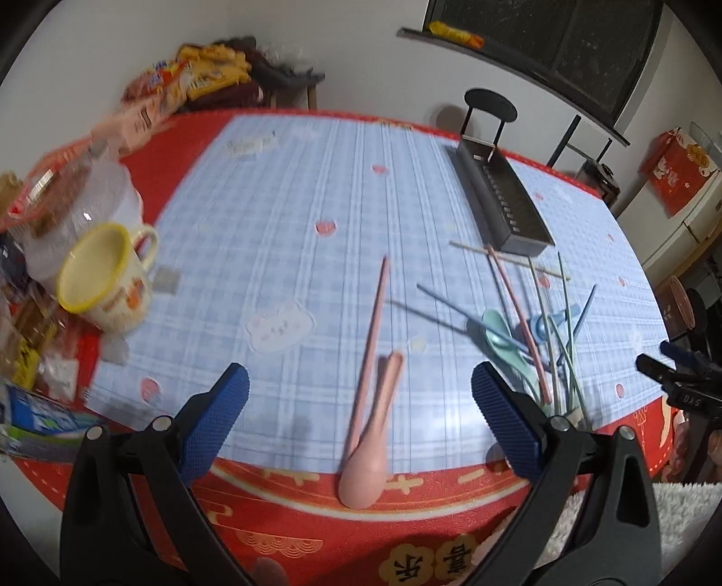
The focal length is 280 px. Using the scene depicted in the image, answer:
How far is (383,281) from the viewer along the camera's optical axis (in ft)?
1.001

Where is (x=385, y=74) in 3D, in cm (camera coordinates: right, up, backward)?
(10.8, 97.0, -97.1)

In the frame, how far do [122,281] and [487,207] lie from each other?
0.480 meters

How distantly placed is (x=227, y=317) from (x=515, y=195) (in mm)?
491

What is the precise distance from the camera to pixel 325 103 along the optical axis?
1.086 m

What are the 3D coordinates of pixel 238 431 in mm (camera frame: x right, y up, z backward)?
(-106, -123, -202)

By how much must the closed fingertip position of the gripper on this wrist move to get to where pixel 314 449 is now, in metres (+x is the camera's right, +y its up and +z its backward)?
(-0.039, -0.100, -0.076)

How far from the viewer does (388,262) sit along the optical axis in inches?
12.65

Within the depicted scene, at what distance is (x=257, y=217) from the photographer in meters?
0.329

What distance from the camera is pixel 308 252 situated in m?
0.311

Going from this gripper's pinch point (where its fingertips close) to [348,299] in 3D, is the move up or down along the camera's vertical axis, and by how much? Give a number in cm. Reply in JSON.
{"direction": "up", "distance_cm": 2.5}

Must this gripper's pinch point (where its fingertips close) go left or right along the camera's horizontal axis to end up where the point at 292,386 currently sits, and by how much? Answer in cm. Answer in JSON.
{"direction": "left", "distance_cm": 6.1}

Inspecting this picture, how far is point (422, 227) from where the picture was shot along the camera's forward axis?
36.2 cm

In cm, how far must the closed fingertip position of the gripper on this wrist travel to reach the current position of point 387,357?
12.6

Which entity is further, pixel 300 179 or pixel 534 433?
pixel 300 179

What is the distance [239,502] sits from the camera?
16.7 cm

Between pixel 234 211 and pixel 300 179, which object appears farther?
pixel 300 179

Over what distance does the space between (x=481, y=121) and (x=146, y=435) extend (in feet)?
5.147

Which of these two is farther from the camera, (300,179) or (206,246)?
(300,179)

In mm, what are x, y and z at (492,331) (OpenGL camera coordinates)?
(138, -44, -267)

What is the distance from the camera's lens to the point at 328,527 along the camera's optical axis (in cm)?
16.9

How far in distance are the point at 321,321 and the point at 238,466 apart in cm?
16.1

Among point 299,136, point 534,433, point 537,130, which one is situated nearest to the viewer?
point 534,433

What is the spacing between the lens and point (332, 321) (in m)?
0.272

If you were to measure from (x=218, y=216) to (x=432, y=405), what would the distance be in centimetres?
33.7

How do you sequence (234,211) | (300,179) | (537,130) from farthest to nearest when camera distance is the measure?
1. (537,130)
2. (300,179)
3. (234,211)

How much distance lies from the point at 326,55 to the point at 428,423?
1337mm
